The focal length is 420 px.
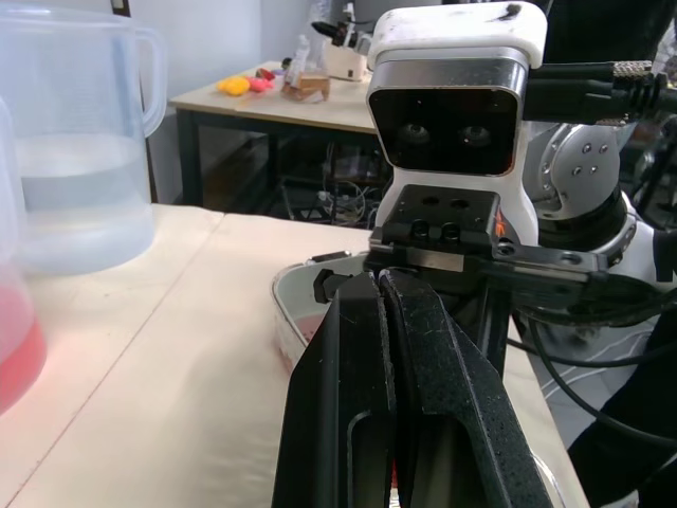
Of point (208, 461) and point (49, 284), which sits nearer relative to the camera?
point (208, 461)

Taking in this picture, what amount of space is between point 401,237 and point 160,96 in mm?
522

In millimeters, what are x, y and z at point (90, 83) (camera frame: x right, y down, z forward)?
(-255, -176, 416)

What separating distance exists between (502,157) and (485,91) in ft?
0.10

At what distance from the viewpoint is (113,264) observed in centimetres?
49.9

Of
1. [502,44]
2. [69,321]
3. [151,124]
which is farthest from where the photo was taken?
[151,124]

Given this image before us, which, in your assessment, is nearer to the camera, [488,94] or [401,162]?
[488,94]

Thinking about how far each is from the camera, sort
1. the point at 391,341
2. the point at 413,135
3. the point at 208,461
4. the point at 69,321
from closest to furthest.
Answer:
the point at 391,341
the point at 413,135
the point at 208,461
the point at 69,321

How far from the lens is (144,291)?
46.6 cm

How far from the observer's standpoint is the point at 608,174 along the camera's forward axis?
22.6 cm

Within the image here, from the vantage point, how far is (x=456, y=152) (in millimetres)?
137

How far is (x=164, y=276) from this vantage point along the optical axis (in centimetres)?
49.3

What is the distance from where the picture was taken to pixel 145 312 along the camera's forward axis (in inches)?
17.14

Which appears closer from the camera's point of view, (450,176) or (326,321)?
(326,321)

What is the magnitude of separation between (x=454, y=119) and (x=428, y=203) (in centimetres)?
3.3

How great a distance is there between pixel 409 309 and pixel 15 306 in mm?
373

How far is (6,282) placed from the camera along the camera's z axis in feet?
1.02

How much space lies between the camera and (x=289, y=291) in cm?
39.7

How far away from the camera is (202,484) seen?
0.29 metres

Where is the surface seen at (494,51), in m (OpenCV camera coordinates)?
(0.040, -0.053, 0.107)

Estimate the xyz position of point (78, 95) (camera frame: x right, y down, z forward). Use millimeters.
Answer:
(-264, -161, 412)

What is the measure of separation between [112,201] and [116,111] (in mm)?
101

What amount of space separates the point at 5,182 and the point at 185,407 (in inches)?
8.16
